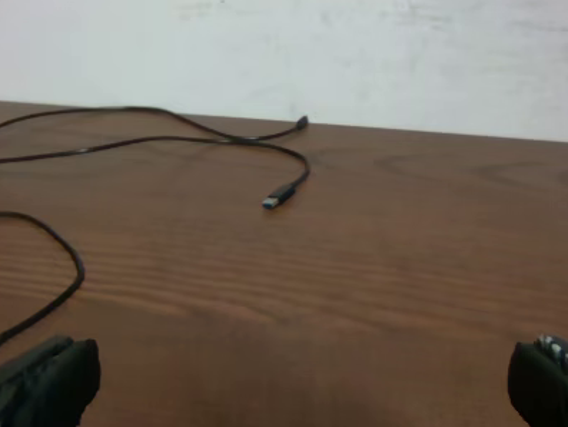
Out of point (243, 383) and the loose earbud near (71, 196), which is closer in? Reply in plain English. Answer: This image doesn't seem to have a loose earbud in it.
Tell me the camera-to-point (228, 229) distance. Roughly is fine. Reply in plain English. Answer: 41cm.
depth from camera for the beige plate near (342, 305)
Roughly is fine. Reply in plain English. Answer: I can't tell, because I don't see any beige plate.
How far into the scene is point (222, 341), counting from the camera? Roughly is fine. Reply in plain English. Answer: I'd say 31cm.
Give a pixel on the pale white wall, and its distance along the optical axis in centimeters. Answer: (421, 26), 53cm
